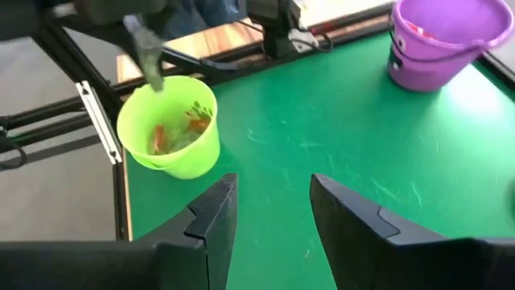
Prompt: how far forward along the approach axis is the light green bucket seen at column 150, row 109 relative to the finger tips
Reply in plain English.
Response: 32.5 centimeters.

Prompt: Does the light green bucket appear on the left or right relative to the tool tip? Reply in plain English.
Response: From what I can see, left.

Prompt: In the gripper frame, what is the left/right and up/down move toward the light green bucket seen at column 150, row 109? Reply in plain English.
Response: It's 18.4 centimeters to the left and 4.1 centimeters down.

